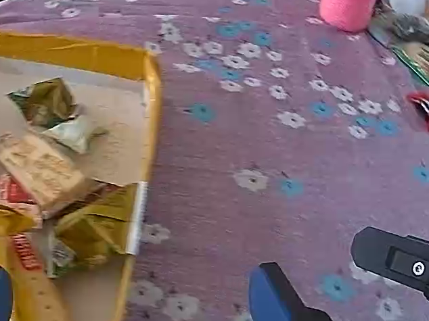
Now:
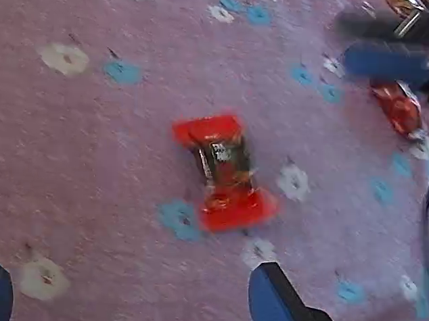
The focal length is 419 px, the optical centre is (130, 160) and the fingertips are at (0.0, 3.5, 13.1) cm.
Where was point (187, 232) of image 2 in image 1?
[340, 296]
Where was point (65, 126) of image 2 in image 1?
[256, 228]
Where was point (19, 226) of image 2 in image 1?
[231, 293]
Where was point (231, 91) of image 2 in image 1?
[369, 194]
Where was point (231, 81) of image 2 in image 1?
[368, 186]
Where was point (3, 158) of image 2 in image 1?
[217, 249]
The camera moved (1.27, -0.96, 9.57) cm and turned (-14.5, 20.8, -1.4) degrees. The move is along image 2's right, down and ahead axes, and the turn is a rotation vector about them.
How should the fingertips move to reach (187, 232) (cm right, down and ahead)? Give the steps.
Match in image 1: (340, 296)
Lens distortion: too large to triangulate
Depth by eye ≈ 18.6 cm
Right of the camera = (x − centre x) × depth ÷ focal length = (187 − 130) × 18.6 ÷ 419 = 2.5 cm
Down from the camera = (y − centre y) × depth ÷ focal length = (232 − 160) × 18.6 ÷ 419 = 3.2 cm
Offset = (right, down, depth) − fingertips = (2.5, 3.2, 18.6) − (0.0, 3.5, 13.1) = (2.5, -0.3, 5.5) cm
Would closing now pinch that exact spot? no
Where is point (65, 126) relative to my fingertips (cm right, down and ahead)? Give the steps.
Match in image 1: (256, 228)
Lens distortion: too large to triangulate
Depth by eye ≈ 19.6 cm
Right of the camera = (x − centre x) × depth ÷ focal length = (65 − 130) × 19.6 ÷ 419 = -3.0 cm
Down from the camera = (y − centre y) × depth ÷ focal length = (126 − 160) × 19.6 ÷ 419 = -1.6 cm
Offset = (right, down, depth) − fingertips = (-3.0, -1.6, 19.6) − (0.0, 3.5, 13.1) = (-3.0, -5.1, 6.5) cm
Would closing now pinch that exact spot? no
